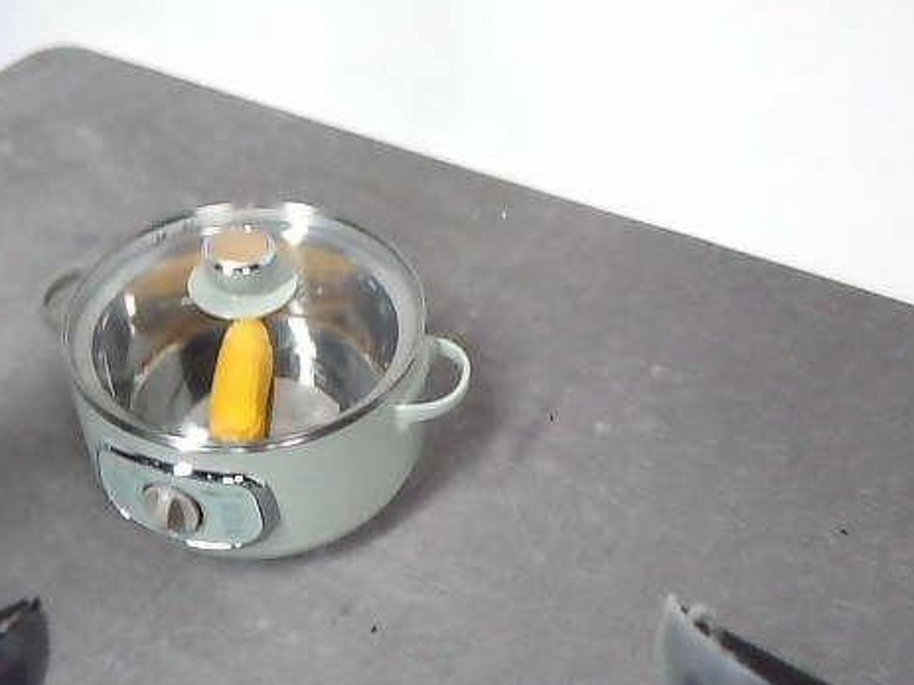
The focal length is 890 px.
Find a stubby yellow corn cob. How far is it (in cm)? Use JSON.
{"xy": [241, 378], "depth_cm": 61.6}
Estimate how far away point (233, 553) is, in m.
0.59
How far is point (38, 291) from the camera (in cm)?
80.3
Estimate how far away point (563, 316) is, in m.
0.78
